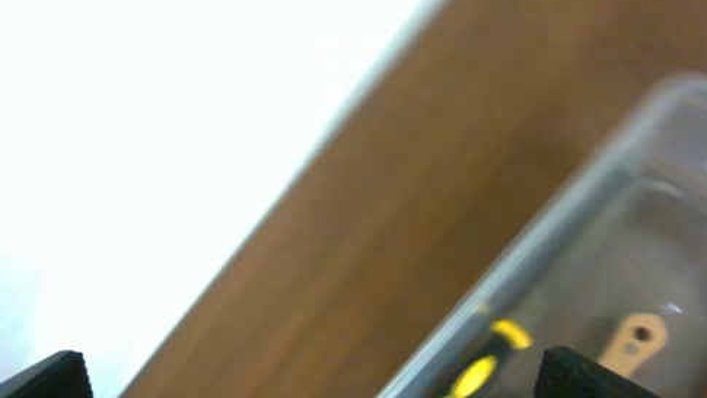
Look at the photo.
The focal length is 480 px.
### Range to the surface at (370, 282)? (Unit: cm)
roughly 42.1 cm

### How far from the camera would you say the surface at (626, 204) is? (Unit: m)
roughly 0.389 m

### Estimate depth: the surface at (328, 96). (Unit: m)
roughly 0.450 m

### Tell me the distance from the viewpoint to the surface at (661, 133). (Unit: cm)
roughly 40.1 cm

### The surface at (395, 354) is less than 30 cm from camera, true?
no

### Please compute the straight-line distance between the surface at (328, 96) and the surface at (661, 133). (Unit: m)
roughly 0.280 m

